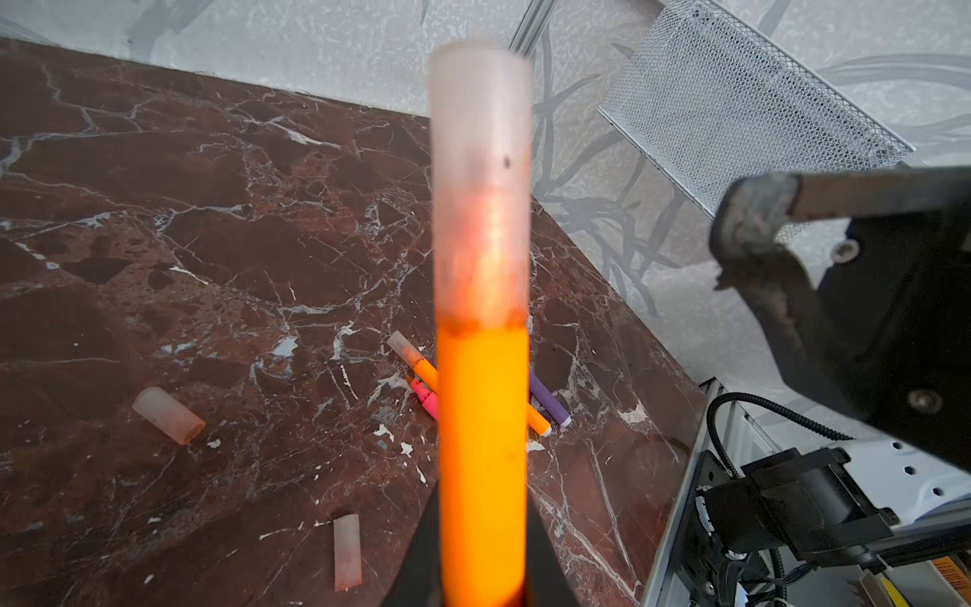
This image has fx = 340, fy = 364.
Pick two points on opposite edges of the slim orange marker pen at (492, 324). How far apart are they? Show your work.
Physical size ≈ 1.3 cm
Edge pixels: (437, 324), (525, 325)
Apparent size = sqrt((525 - 437)^2 + (325 - 324)^2) = 88 px
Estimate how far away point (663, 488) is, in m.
0.405
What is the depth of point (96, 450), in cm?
19.0
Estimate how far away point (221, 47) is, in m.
0.440
